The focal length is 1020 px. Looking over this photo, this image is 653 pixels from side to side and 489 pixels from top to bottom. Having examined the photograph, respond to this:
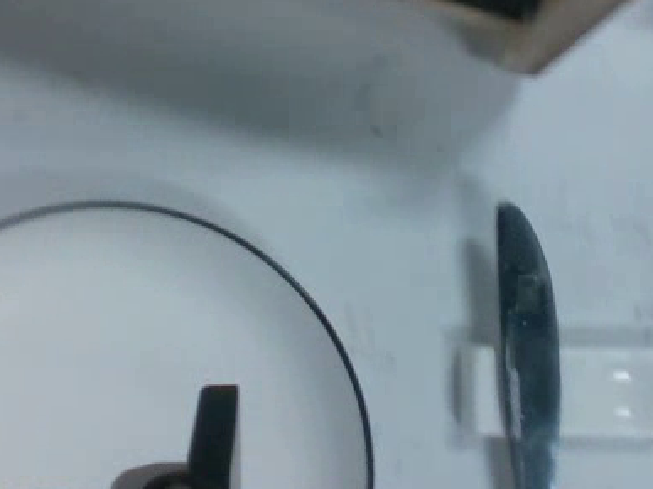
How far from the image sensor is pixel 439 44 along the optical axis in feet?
1.207

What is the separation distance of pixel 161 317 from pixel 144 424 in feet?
0.122

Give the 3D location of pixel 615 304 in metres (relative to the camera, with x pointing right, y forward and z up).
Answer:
(0.101, 0.364, -0.021)

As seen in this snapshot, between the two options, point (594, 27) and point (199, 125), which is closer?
point (594, 27)

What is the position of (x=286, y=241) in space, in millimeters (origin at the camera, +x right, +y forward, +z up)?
(-14, 362, 1)

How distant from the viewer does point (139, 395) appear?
0.355 m

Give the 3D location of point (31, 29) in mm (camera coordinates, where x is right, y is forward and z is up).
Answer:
(-106, 363, 77)

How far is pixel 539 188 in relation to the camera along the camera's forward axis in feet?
1.201

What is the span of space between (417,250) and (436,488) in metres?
0.083

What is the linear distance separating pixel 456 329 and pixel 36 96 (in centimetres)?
17.1

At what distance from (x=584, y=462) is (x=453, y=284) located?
0.250 feet

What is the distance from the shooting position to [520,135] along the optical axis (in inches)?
14.45

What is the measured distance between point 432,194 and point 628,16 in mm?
95

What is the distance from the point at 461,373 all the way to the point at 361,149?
8.7 cm

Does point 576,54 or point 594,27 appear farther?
point 576,54

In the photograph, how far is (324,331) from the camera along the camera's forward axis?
1.120 ft

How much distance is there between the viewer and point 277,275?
339 millimetres

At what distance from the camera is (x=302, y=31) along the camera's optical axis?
36.7 cm

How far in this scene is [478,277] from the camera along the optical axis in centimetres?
36.4

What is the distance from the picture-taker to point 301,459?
0.354 meters

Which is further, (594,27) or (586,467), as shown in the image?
(586,467)
